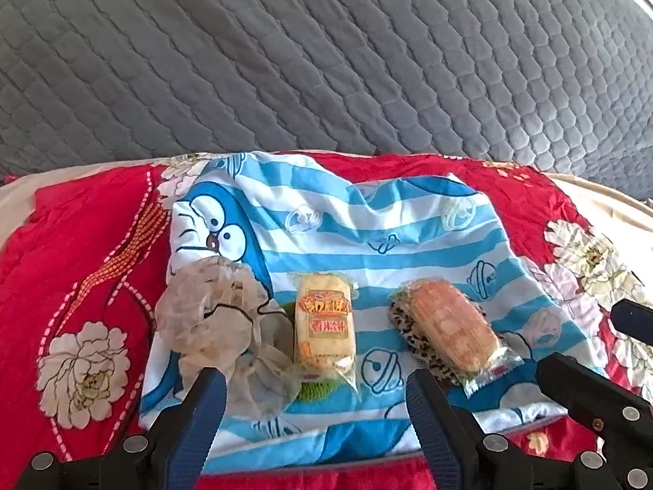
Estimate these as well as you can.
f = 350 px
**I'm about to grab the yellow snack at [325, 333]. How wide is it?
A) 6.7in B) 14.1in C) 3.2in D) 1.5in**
D

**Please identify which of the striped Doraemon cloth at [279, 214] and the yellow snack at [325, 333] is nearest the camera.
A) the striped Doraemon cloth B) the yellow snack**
B

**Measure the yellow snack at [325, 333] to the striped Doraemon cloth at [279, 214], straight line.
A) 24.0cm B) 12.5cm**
B

